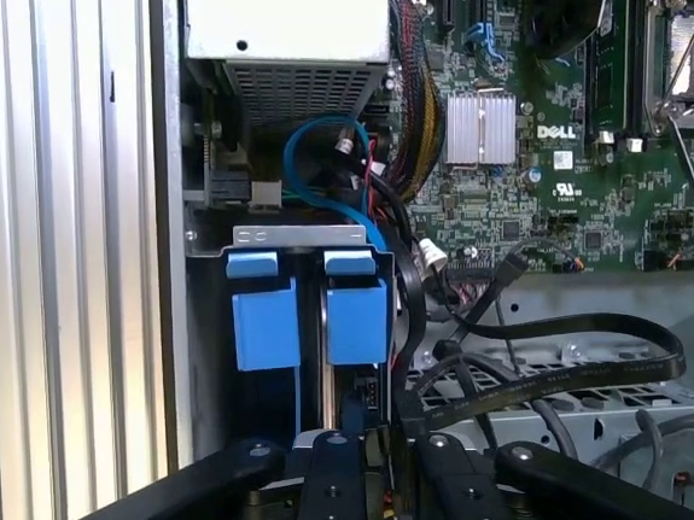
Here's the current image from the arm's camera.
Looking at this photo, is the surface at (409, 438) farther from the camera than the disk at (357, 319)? no
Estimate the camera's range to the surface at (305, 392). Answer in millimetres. The depth is 186 millimetres.
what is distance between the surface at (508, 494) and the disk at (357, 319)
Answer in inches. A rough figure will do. Straight line: 3 inches.
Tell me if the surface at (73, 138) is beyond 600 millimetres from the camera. no
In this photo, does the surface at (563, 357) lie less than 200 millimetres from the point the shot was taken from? no
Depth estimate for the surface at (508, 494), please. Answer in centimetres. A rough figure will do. Approximately 10 centimetres.
